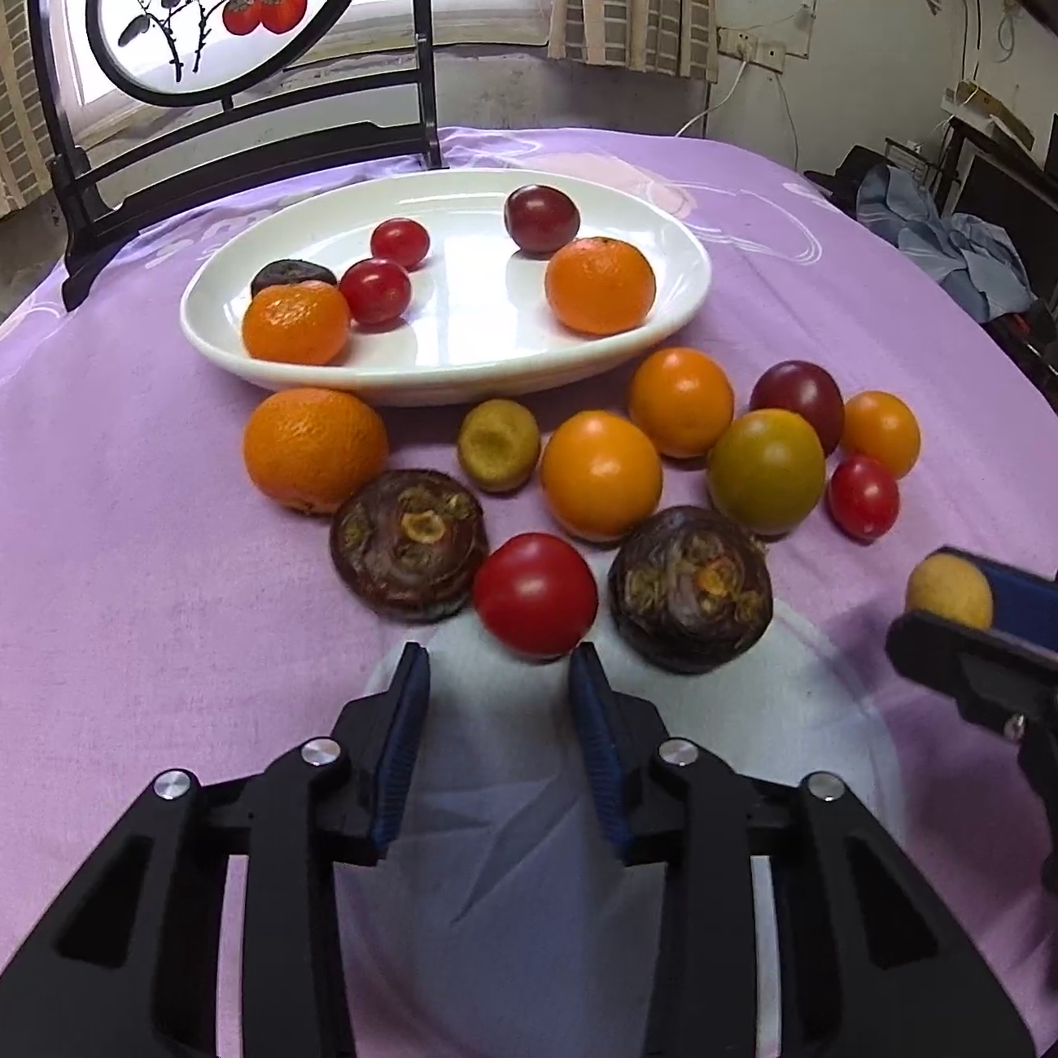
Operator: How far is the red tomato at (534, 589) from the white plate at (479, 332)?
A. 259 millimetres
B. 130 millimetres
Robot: B
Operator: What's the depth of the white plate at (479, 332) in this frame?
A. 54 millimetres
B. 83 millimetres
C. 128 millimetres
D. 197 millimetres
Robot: D
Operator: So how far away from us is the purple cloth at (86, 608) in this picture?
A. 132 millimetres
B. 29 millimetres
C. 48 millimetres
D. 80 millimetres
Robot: A
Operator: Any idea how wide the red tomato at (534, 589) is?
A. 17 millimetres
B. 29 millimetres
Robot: B
